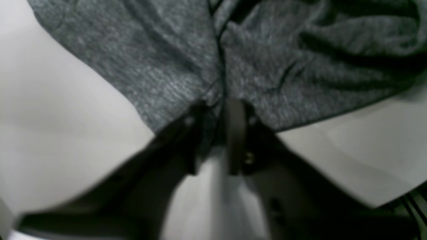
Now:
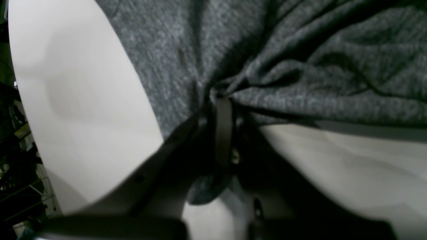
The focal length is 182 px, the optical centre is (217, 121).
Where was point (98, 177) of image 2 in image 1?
[16, 182]
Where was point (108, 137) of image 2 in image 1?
[31, 141]
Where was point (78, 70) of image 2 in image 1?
[10, 77]
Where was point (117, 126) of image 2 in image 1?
[42, 130]
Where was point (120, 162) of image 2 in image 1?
[41, 165]
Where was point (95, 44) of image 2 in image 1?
[31, 56]
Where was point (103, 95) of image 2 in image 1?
[32, 101]
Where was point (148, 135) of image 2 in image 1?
[70, 138]
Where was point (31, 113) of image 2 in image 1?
out of view
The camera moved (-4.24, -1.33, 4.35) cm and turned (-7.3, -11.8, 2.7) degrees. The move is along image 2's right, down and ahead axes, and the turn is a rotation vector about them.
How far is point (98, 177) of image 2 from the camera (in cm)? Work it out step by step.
In image 1: (16, 182)
Lens distortion: too large to triangulate
Depth by eye ≈ 20.0 cm
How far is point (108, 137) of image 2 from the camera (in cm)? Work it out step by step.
In image 1: (31, 141)
Lens distortion: small
Corrected for the turn = (31, 141) rotated by (7.3, 11.8, -2.7) degrees = (96, 123)
Parallax in y = 123 - 137 = -14 px
Pixels from centre = 123 - 121 = 2 px
Depth = (focal length × move down - pixels from centre × move ahead) / parallax = (182 × (-1.33) - 2 × 4.35) / (-14) = (-242.06 - 8.7) / (-14) = -250.76 / (-14) = 17.9 cm
